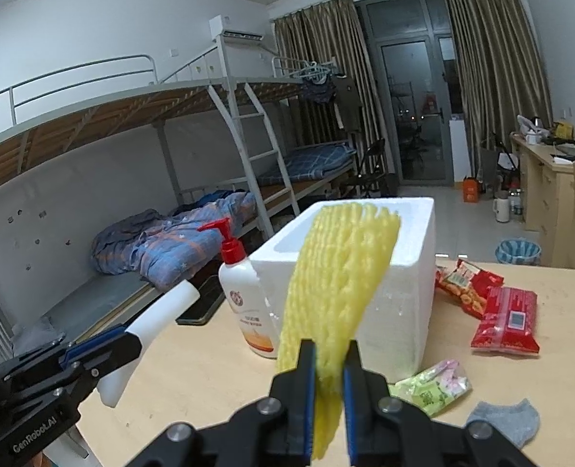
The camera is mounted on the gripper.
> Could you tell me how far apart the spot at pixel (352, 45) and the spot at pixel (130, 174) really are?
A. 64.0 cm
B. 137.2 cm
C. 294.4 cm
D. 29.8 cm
C. 294.4 cm
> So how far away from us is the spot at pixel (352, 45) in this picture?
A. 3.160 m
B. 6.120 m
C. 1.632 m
A. 3.160 m
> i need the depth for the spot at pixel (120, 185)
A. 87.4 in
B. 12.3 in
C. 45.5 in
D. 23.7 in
A. 87.4 in
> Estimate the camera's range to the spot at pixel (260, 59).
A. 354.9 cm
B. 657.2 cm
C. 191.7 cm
A. 354.9 cm
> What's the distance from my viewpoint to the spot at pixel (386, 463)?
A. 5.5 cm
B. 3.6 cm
A. 5.5 cm
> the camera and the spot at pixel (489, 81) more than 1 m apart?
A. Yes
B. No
A. Yes
